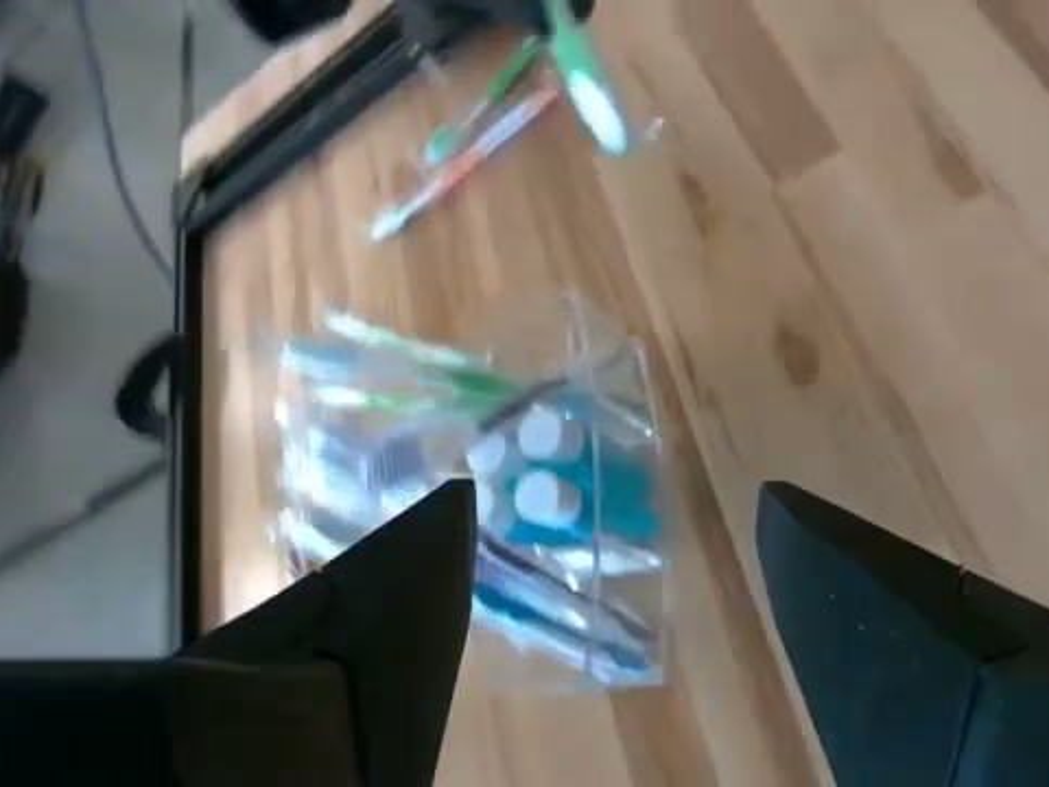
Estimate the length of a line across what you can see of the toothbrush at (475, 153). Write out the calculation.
True span ~ 18.4 cm
Opposite edges: (372, 236), (556, 90)
Apparent span = sqrt((556 - 372)**2 + (236 - 90)**2) = 235 px
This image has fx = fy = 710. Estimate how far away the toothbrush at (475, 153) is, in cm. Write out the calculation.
Depth = focal length * true span / apparent span = 710 * 18.4 / 235 = 55.6 cm
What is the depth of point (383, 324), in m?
0.538
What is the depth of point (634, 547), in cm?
34.7
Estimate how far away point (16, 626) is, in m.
2.398
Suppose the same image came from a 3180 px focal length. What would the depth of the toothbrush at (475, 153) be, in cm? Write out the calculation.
Depth = focal length * true span / apparent span = 3180 * 18.4 / 235 = 249.0 cm
